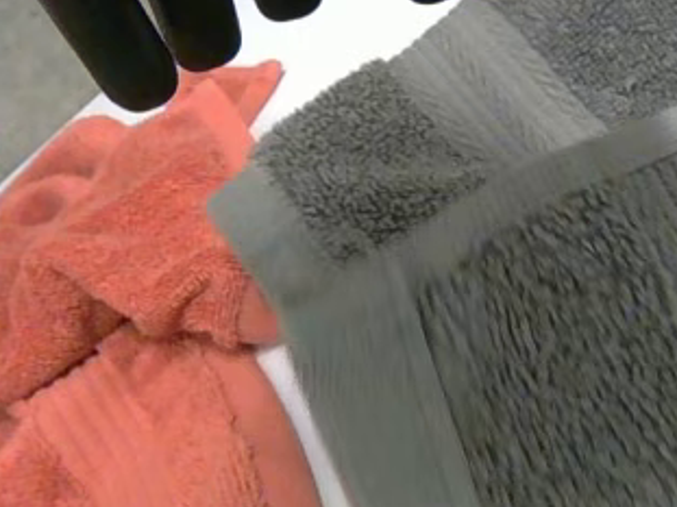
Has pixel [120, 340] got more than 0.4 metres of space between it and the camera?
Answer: No
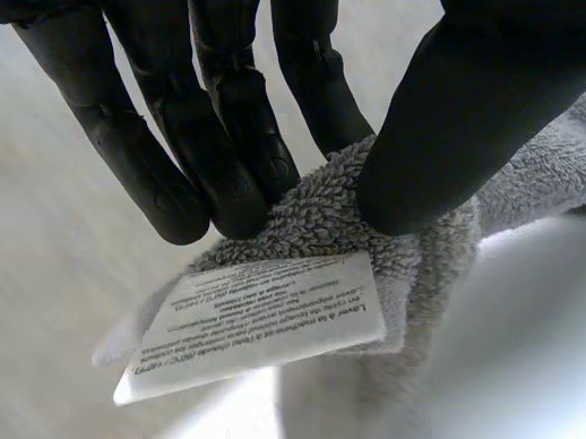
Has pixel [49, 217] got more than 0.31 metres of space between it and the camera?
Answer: Yes
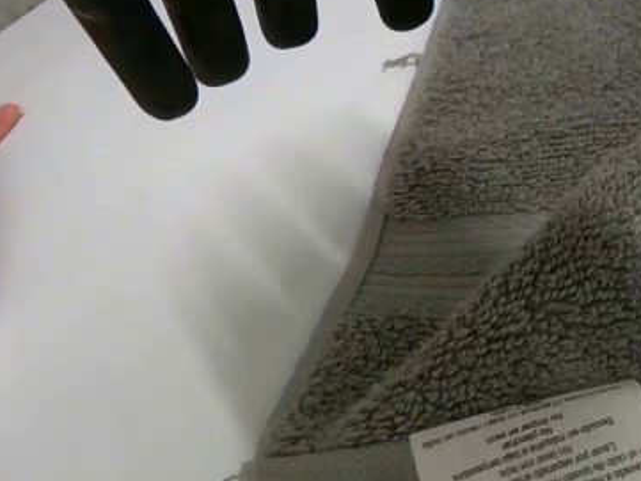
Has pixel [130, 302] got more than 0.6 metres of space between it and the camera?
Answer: No
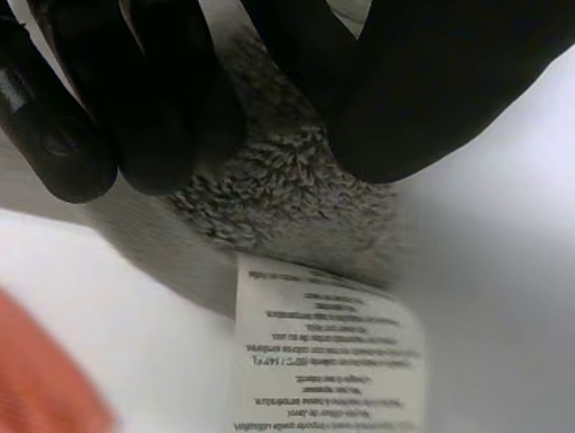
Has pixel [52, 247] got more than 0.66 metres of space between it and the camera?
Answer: No
